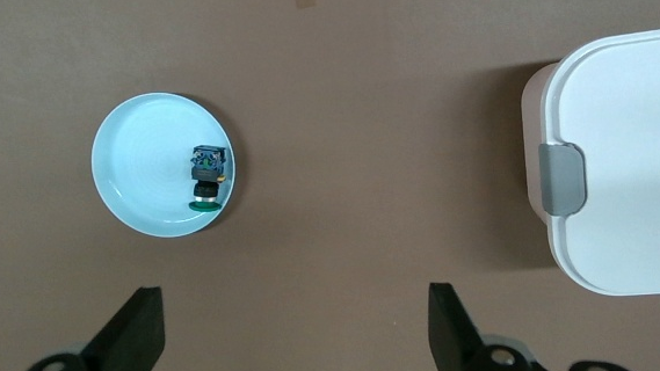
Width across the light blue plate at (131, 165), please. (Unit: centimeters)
18.6cm

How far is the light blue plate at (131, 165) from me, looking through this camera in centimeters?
57.9cm

